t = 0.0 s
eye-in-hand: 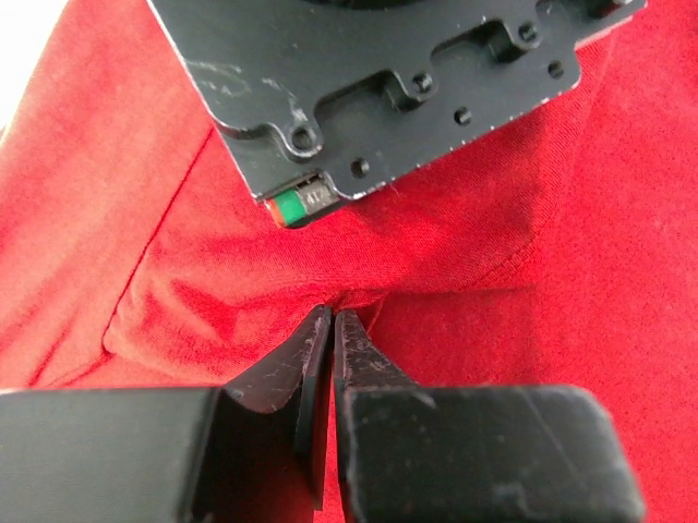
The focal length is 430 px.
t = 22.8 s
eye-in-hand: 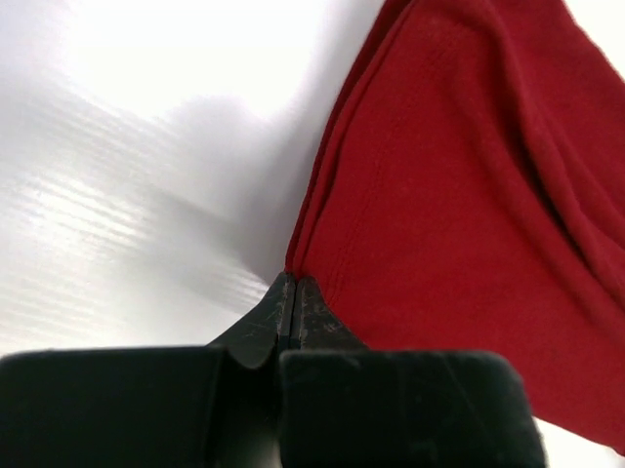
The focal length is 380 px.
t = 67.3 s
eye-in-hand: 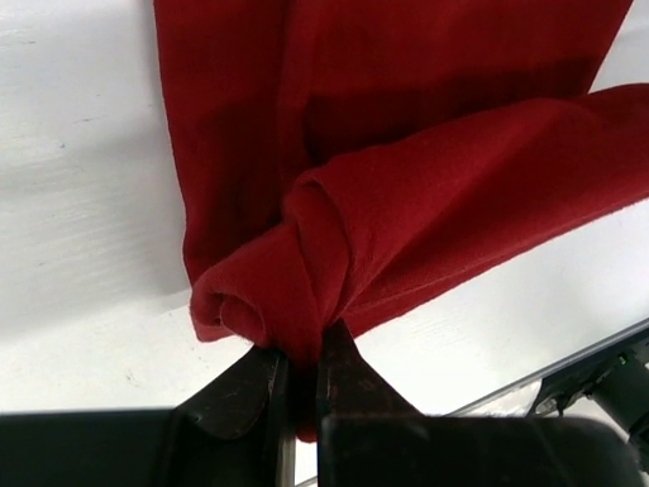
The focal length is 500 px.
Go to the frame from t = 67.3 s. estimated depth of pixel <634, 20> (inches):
9
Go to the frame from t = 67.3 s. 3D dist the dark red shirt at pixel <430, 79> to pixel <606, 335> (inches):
16
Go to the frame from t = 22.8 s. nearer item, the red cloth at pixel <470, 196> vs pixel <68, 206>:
pixel <68, 206>
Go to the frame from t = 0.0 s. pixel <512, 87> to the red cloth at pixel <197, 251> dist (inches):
5
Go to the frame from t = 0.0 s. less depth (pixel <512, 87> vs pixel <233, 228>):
pixel <512, 87>
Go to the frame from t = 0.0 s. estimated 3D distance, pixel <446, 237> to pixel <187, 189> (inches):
4
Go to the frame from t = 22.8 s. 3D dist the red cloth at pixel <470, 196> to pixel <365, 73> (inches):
3
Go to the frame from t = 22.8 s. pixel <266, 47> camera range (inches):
6
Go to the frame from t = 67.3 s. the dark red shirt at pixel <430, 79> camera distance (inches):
7
